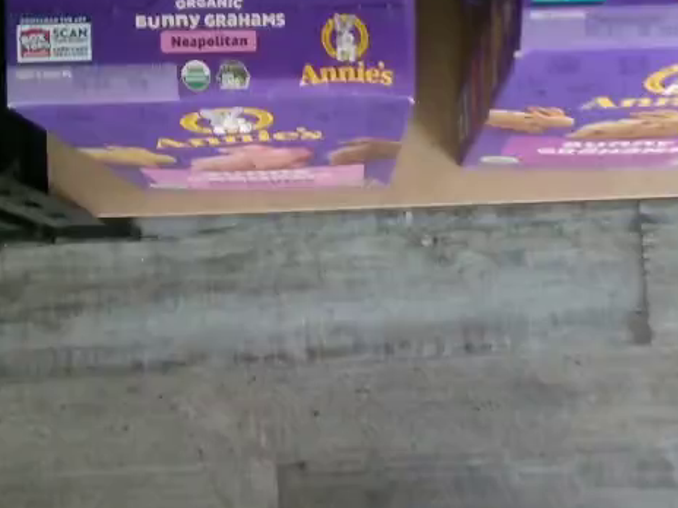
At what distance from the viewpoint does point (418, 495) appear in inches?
21.37

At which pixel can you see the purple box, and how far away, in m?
[214,73], 0.297 m

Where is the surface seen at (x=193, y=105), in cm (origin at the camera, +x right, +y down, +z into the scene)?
(-5.0, -5.1, 30.6)

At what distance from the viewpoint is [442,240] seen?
0.564 metres

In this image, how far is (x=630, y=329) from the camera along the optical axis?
21.70 inches

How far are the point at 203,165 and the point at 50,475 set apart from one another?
10.34 inches

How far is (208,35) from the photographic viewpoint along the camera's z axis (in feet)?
0.978

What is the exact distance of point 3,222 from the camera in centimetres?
50.9

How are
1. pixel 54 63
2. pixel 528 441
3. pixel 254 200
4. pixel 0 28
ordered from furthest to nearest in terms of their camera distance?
pixel 528 441, pixel 254 200, pixel 0 28, pixel 54 63

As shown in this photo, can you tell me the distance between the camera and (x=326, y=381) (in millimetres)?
554

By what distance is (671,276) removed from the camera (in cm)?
55.5

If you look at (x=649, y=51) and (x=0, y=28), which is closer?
(x=649, y=51)

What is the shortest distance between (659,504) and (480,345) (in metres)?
0.147

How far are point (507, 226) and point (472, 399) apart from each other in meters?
0.113

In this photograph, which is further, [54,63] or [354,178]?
[354,178]

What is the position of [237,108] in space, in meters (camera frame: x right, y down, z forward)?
(-0.035, -0.051, 0.313)

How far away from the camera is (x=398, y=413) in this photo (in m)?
0.550

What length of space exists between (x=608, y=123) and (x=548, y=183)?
0.362 feet
